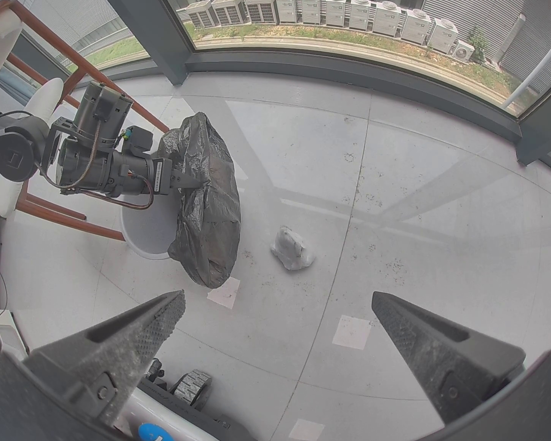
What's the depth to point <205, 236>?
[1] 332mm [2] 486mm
1
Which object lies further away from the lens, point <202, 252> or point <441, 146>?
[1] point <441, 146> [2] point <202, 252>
1
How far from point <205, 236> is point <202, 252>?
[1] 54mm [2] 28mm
2
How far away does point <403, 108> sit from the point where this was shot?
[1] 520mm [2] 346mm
1
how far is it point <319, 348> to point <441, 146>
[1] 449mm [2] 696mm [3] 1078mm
2
